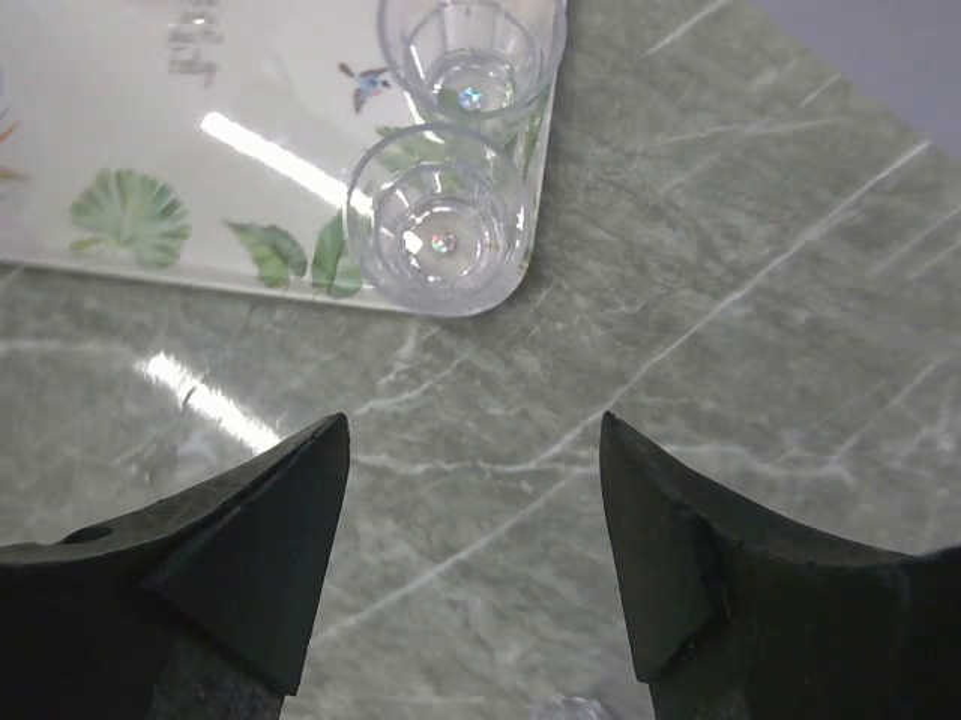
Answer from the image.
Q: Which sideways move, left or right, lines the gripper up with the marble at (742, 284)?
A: Right
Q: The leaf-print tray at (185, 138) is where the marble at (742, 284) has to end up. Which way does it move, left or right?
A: Left
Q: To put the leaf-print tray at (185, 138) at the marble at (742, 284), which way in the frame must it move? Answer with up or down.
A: Down
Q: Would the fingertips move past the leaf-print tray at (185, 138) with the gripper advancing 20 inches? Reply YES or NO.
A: YES
